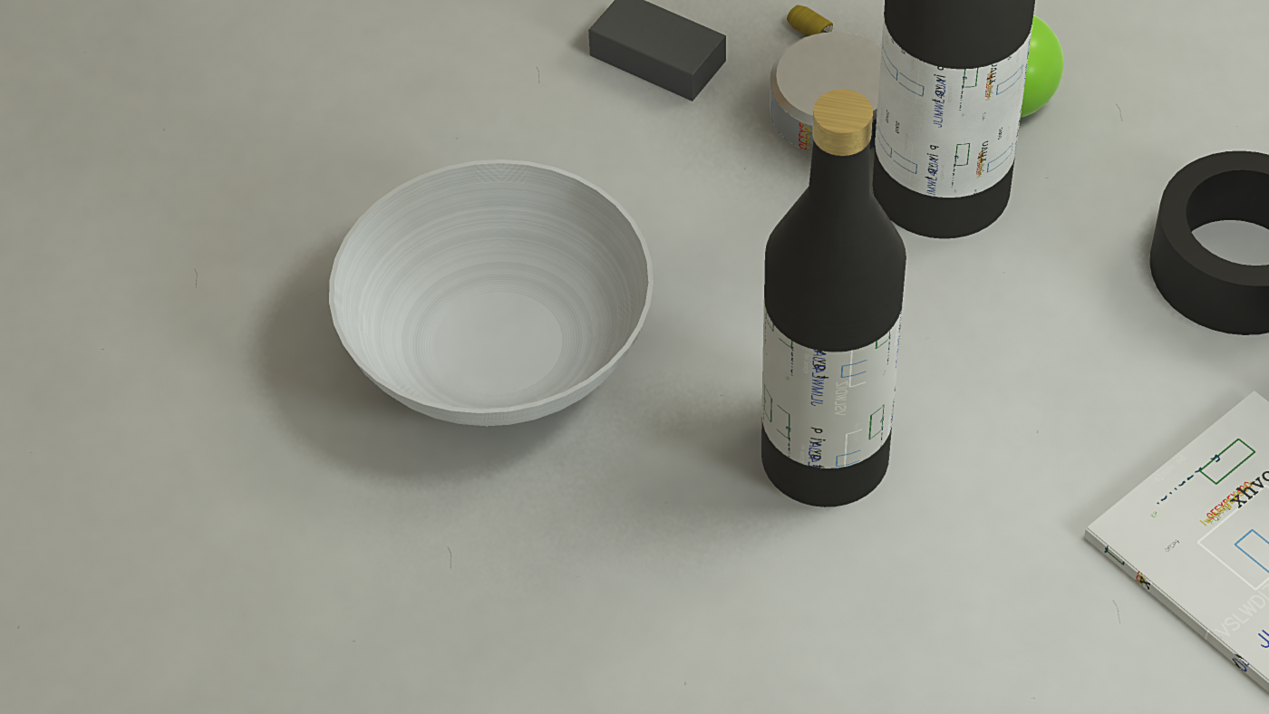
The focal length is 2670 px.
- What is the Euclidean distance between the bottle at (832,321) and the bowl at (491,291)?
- 0.31 meters
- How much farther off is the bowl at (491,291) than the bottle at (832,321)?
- 0.24 meters
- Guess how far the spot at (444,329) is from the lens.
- 1.65 meters
